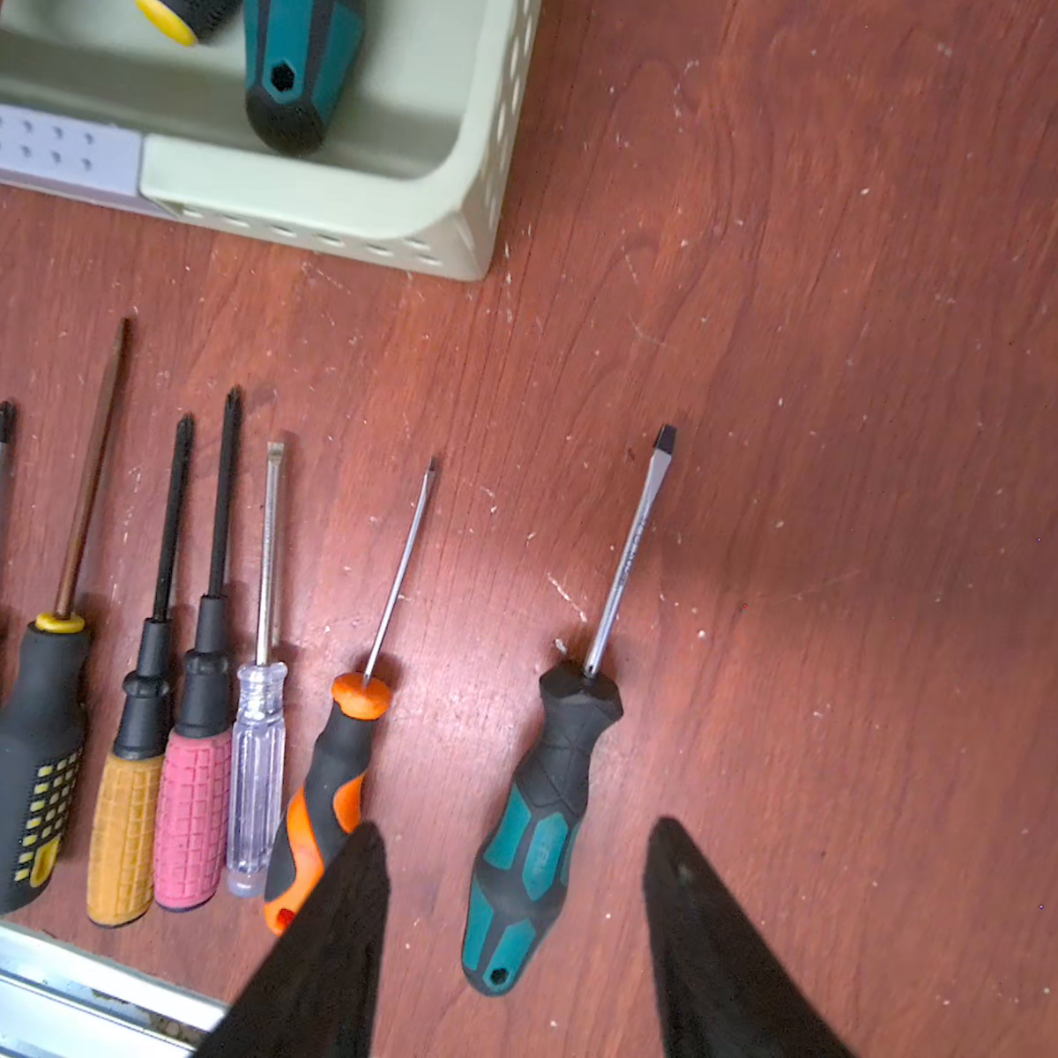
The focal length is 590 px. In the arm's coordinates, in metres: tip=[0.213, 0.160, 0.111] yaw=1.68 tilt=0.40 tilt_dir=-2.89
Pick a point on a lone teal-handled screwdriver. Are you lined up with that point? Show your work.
Lone teal-handled screwdriver: pixel (561, 743)
Spot straight below the gripper: (549, 678)
Error right in the image ≈ 0.004 m
Error up in the image ≈ -0.019 m
Image right, in the arm's axes = (cos(yaw), sin(yaw)) = (cos(1.68), sin(1.68)) = (-0.109, 0.994)
Image up, in the arm's axes = (-sin(yaw), cos(yaw)) = (-0.994, -0.109)
Move = error right × image right + error up × image up = 0.004 × (-0.109, 0.994) + (-0.019) × (-0.994, -0.109) = (0.018, 0.006) m
New position = tip + move = (0.213, 0.160) + (0.018, 0.006) = (0.231, 0.166) m
Length of the move = √(0.018² + 0.006²) = 0.019 m
Lined up (within 0.02 m)? 0.019 < 0.02, so yes
